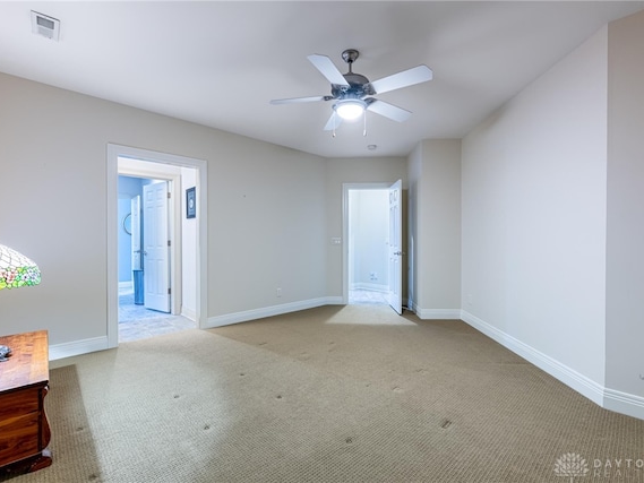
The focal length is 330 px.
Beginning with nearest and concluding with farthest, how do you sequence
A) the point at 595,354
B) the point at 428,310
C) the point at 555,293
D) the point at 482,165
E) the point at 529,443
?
1. the point at 529,443
2. the point at 595,354
3. the point at 555,293
4. the point at 482,165
5. the point at 428,310

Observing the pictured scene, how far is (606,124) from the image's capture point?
2.23 meters

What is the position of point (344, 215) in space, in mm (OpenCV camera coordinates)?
(393, -453, 5736)

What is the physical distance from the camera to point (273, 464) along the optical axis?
1674 mm

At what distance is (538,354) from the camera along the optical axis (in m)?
2.97

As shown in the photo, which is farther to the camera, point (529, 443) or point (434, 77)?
point (434, 77)

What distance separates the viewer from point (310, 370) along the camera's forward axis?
9.41ft

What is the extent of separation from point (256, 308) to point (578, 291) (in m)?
3.68

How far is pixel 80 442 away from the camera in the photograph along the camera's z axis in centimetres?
183

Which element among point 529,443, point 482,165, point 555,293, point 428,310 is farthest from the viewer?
point 428,310

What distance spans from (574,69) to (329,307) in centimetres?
422

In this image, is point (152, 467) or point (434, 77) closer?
point (152, 467)

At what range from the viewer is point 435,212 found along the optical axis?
15.4 ft

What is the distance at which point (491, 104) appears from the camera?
346 centimetres

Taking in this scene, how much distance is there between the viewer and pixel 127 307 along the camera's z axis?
557 cm

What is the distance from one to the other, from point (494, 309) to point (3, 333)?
480 cm

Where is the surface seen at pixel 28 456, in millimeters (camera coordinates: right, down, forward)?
(-1442, 1058, 1603)

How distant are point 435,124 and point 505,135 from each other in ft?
2.75

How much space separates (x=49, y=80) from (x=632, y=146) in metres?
4.58

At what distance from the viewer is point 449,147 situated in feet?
15.3

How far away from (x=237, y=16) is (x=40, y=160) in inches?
91.8

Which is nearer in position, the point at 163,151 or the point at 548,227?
the point at 548,227

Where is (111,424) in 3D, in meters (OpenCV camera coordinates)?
(-1.30, 1.13, 2.02)
